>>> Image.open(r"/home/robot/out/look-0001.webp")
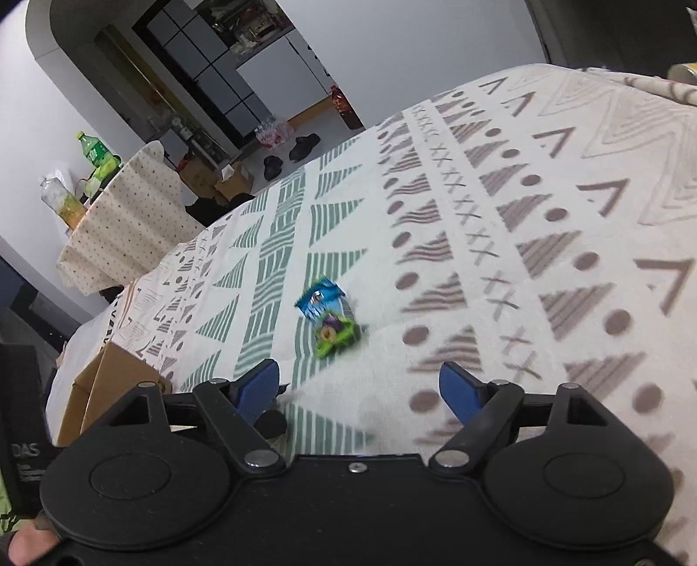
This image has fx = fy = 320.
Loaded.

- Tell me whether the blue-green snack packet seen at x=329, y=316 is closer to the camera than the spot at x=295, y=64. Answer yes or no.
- yes
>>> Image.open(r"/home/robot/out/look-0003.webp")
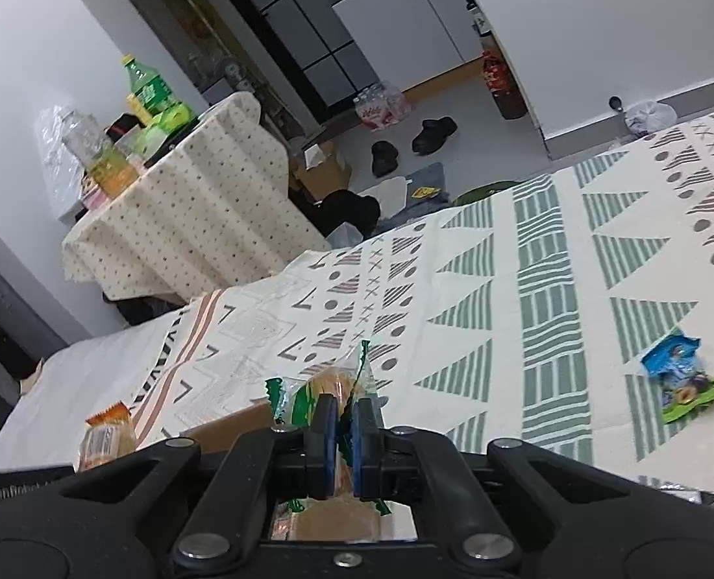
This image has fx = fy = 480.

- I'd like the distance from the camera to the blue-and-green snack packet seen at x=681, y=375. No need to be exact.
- ~254 mm
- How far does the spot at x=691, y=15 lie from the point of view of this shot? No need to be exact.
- ~993 mm
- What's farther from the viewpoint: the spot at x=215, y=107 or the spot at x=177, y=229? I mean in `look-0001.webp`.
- the spot at x=215, y=107
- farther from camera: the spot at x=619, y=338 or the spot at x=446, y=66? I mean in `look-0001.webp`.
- the spot at x=446, y=66
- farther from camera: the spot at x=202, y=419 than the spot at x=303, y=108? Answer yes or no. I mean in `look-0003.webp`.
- no
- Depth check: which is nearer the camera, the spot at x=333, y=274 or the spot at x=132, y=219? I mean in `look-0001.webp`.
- the spot at x=333, y=274
